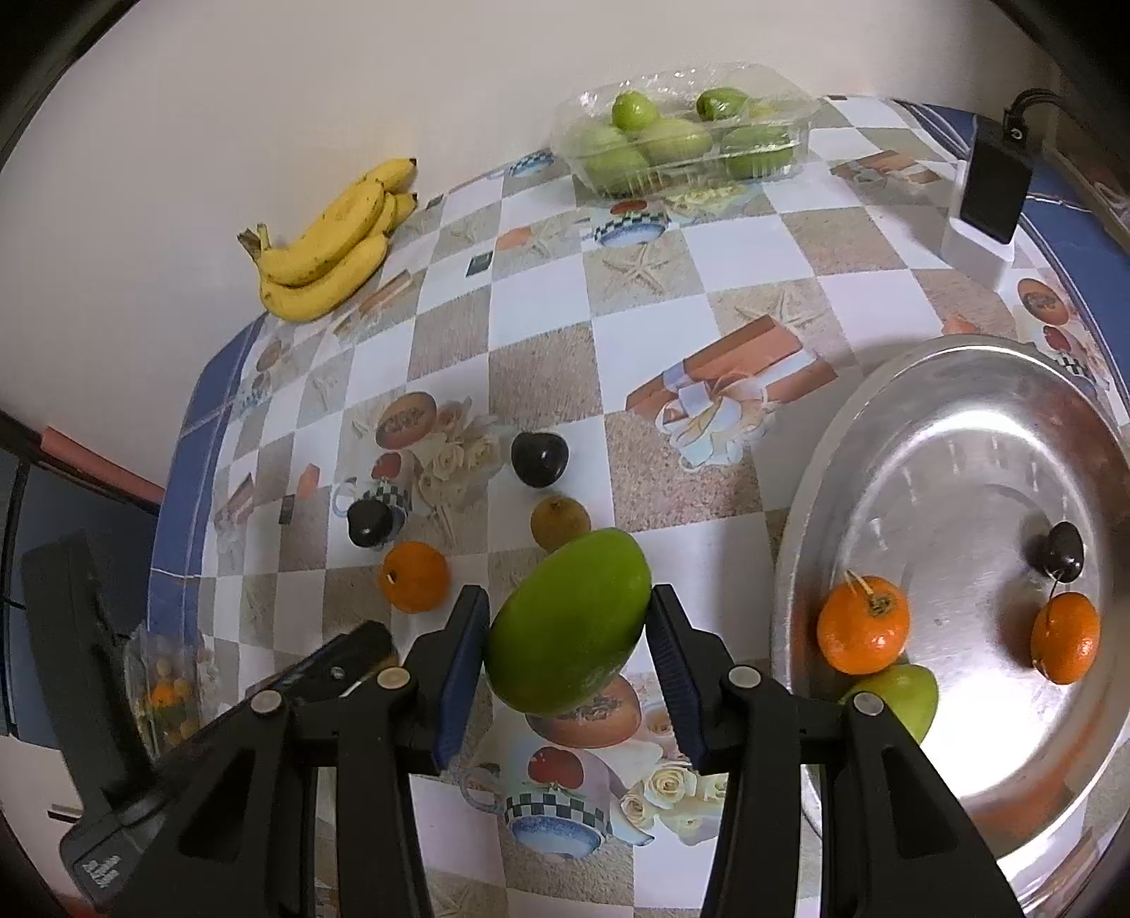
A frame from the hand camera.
A rangefinder aimed at the green mango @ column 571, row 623 accidentally measured the dark fruit @ column 539, row 457 instead. Is the resulting reading for the green mango too high or too low?
(1) too high (2) too low
1
With view-space z negative in front of the camera, would the green mango or the dark fruit @ column 539, row 457 have a z of greater magnitude? Pick the green mango or the dark fruit @ column 539, row 457.
(1) the green mango (2) the dark fruit
2
